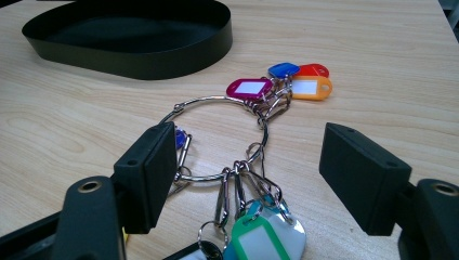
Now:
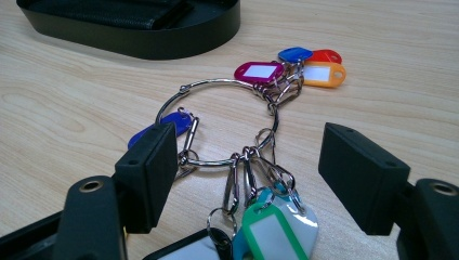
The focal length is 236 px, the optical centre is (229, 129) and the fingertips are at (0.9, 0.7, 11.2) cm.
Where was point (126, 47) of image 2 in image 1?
[124, 68]
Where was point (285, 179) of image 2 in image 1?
[273, 191]
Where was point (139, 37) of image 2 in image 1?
[136, 59]
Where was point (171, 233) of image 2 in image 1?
[165, 247]
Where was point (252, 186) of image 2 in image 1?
[242, 200]
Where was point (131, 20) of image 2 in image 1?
[129, 43]
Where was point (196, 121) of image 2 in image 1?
[189, 138]
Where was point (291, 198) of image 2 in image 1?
[279, 210]
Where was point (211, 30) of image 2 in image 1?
[205, 49]
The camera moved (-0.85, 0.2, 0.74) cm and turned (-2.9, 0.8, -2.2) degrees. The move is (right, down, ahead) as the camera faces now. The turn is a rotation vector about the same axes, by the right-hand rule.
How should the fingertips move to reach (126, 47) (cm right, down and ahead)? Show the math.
Same point in image 1: (124, 68)
Lens distortion: small
With the camera's turn undone = (124, 68) rotated by (2.9, -0.8, 2.2) degrees = (121, 50)
Shift in x = 121 - 126 = -5 px, too small to triangulate
Depth ≈ 23.2 cm
Right of the camera ≈ -10.2 cm
Down from the camera ≈ -8.2 cm
Offset = (right, down, depth) - fingertips = (-10.2, -8.2, 23.2) - (0.9, 0.7, 11.2) = (-11.1, -8.9, 12.0) cm
Between the fingers? no
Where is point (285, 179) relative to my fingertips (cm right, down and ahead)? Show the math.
Same point in image 1: (273, 191)
Lens distortion: small
With the camera's turn undone = (273, 191) rotated by (2.9, -0.8, 2.2) degrees = (267, 180)
Shift in x = 267 - 285 = -18 px
Pixels from centre = 267 - 229 = 38 px
Depth = (focal length * move right - pixels from centre * move ahead) / shift = (236 * (-0.85) - 38 * 0.74) / (-18) = (-200.6 - 28.12) / (-18) = -228.72 / (-18) = 12.7 cm
Right of the camera = (x - centre x) * depth / focal length = (285 - 229) * 12.7 / 236 = 3.0 cm
Down from the camera = (y - centre y) * depth / focal length = (179 - 129) * 12.7 / 236 = 2.7 cm
Offset = (right, down, depth) - fingertips = (3.0, 2.7, 12.7) - (0.9, 0.7, 11.2) = (2.1, 2.0, 1.5) cm
Between the fingers? no
